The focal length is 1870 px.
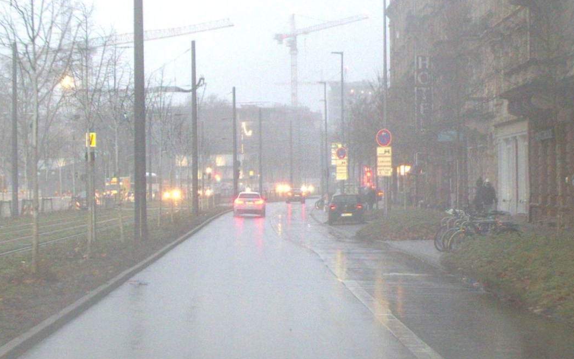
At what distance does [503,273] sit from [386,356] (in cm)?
3285

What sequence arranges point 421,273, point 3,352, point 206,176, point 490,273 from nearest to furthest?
point 3,352, point 490,273, point 206,176, point 421,273

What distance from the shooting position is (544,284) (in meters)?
28.0

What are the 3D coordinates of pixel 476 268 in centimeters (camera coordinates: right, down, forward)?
(367, 170, 3610)

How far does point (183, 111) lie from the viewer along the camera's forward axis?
54.8 m

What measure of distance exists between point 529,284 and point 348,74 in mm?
36921

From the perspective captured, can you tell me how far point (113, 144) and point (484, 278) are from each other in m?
21.3

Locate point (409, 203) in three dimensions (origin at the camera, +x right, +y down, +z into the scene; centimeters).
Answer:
(426, 81, 6485)

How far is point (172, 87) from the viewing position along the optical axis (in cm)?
5466

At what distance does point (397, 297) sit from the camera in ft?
213

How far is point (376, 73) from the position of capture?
64.9 meters

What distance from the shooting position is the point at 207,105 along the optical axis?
54655 millimetres

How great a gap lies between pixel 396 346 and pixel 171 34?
15935 mm

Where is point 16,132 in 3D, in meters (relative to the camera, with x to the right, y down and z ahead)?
(-7.86, -1.35, 54.32)

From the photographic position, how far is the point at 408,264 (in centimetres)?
6484

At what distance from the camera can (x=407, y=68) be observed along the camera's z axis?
64762mm

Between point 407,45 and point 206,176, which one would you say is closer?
point 206,176

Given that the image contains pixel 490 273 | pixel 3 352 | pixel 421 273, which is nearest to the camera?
pixel 3 352

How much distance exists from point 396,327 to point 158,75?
15058 millimetres

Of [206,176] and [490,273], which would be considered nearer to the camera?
[490,273]

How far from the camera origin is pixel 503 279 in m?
32.3

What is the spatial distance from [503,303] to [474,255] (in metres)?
6.68
